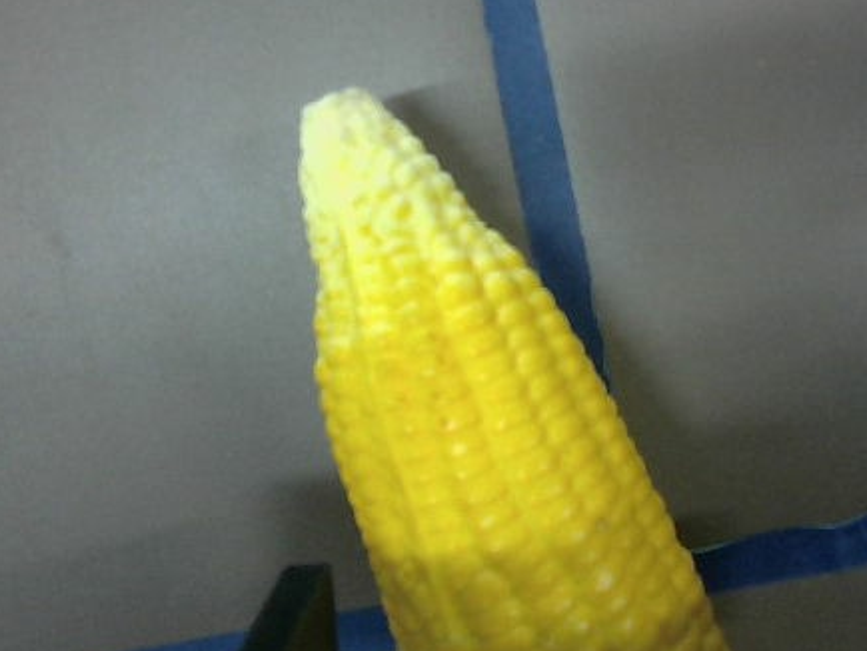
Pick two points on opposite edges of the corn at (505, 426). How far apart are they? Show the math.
Real span ≈ 4.2 cm
Edge pixels: (351, 496), (602, 383)
Span in pixels = √((602 − 351)² + (496 − 383)²) = 275 px
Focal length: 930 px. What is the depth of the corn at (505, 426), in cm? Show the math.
Depth = focal length × real span / span in pixels = 930 × 4.2 / 275 = 14.2 cm
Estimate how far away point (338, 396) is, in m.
0.138
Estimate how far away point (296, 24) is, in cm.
16.8
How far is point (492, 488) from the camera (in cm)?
13.1
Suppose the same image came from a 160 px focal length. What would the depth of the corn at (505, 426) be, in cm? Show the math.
Depth = focal length × real span / span in pixels = 160 × 4.2 / 275 = 2.4 cm
